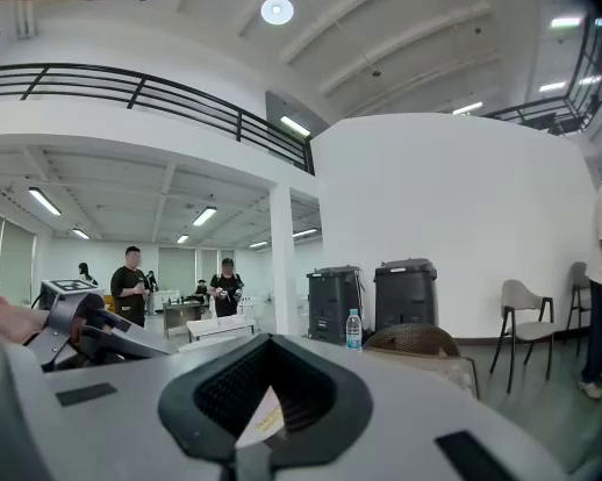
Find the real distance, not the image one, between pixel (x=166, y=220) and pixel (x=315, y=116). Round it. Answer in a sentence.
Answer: Between pixel (x=166, y=220) and pixel (x=315, y=116), the distance is 13 feet.
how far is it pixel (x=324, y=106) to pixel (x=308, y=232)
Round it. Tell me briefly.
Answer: Straight-line distance, pixel (x=324, y=106) to pixel (x=308, y=232): 11 feet.
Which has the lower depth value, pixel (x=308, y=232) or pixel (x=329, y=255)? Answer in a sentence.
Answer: From the camera's viewpoint, the closer of pixel (x=308, y=232) and pixel (x=329, y=255) is pixel (x=329, y=255).
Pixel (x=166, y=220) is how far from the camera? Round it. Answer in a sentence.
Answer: Measured from the camera, pixel (x=166, y=220) is 10 feet away.
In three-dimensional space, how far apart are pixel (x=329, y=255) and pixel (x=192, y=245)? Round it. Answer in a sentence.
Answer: Pixel (x=329, y=255) and pixel (x=192, y=245) sit about 13 feet from each other.
